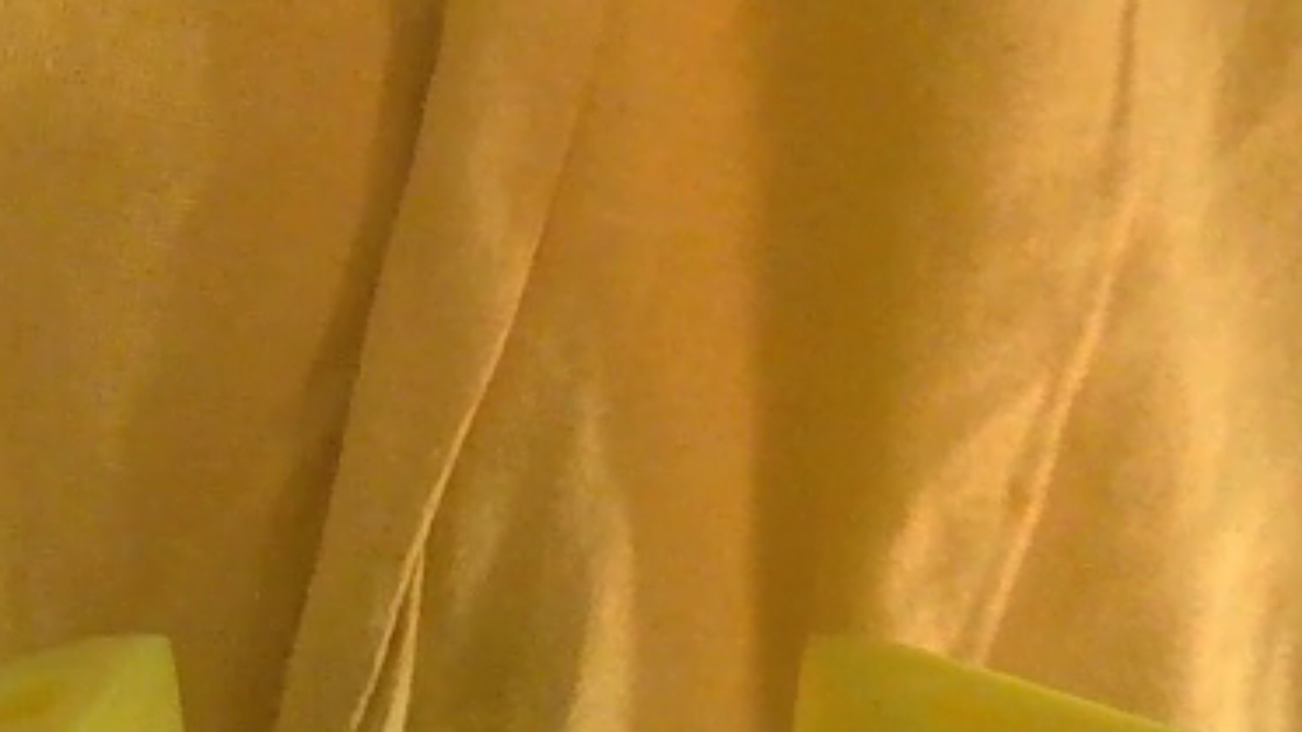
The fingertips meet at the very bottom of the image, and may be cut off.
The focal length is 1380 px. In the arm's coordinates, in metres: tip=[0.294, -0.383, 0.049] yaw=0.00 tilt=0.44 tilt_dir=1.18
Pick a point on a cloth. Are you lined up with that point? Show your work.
Cloth: pixel (488, 47)
Where the gripper would land: (443, 610)
Gap right in the picture ≈ 0.005 m
Gap up in the picture ≈ 0.046 m
Picture right, in the arm's axes = (cos(yaw), sin(yaw)) = (cos(0.00), sin(0.00)) = (1.000, 0.000)
Picture up, in the arm's axes = (-sin(yaw), cos(yaw)) = (0.000, 1.000)
Move = gap right × picture right + gap up × picture up = 0.005 × (1.000, 0.000) + 0.046 × (0.000, 1.000) = (0.005, 0.046) m
Goal = tip + move = (0.294, -0.383) + (0.005, 0.046) = (0.299, -0.337) m
Length of the move = √(0.005² + 0.046²) = 0.046 m
Lined up (within 0.02 m)? 0.046 ≥ 0.02, so no
